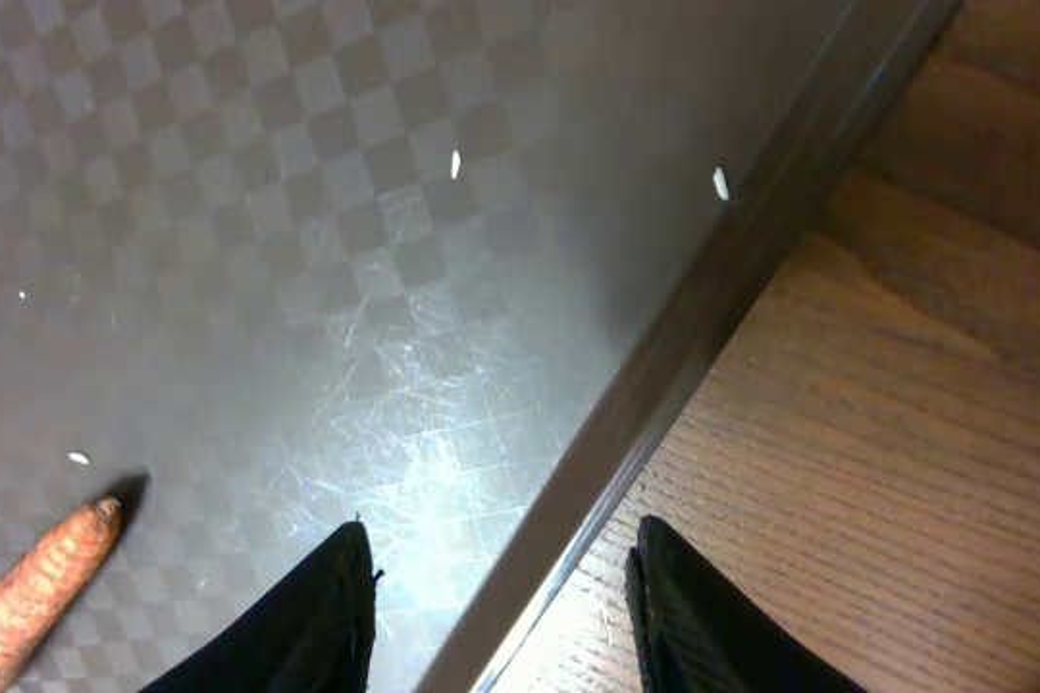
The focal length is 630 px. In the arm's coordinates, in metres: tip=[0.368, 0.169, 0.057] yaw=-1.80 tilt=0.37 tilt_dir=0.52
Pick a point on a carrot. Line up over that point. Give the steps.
Carrot: pixel (10, 618)
Spot straight below the gripper: (560, 442)
Error right in the picture ≈ -0.178 m
Error up in the picture ≈ -0.072 m
Picture right, in the arm's axes = (cos(yaw), sin(yaw)) = (cos(-1.80), sin(-1.80)) = (-0.227, -0.974)
Picture up, in the arm's axes = (-sin(yaw), cos(yaw)) = (0.974, -0.227)
Move = error right × picture right + error up × picture up = -0.178 × (-0.227, -0.974) + (-0.072) × (0.974, -0.227) = (-0.030, 0.190) m
Target = tip + move = (0.368, 0.169) + (-0.030, 0.190) = (0.338, 0.359) m
Distance to move = √((-0.030)² + 0.190²) = 0.192 m
Lined up to begin with (within 0.02 m)? 0.192 ≥ 0.02, so no
